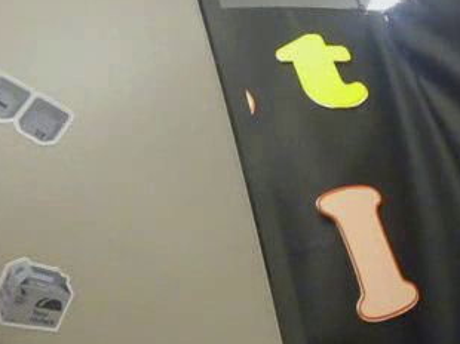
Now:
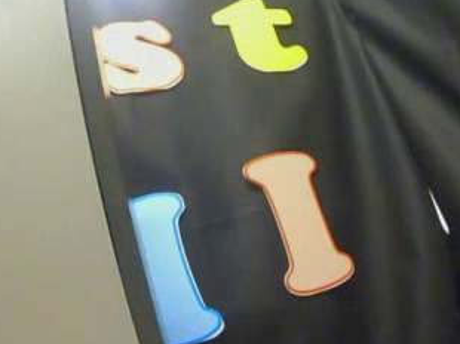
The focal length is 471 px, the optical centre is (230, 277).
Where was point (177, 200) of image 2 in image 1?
hidden
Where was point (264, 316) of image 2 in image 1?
[338, 341]
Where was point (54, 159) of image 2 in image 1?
[210, 181]
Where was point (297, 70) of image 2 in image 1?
[359, 106]
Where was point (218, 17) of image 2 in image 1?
[282, 53]
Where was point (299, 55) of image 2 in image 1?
[359, 91]
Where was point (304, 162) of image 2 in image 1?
[371, 195]
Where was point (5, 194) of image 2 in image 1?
[164, 211]
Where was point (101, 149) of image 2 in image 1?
[252, 174]
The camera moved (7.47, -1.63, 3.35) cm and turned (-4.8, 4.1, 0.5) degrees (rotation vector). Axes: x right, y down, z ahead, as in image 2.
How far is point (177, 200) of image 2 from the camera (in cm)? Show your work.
Same point in image 1: hidden, so can't triangulate
Estimated depth ~ 80.1 cm
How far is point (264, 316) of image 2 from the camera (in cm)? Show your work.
Same point in image 1: (338, 341)
Lens distortion: too large to triangulate
Estimated depth ~ 85.1 cm
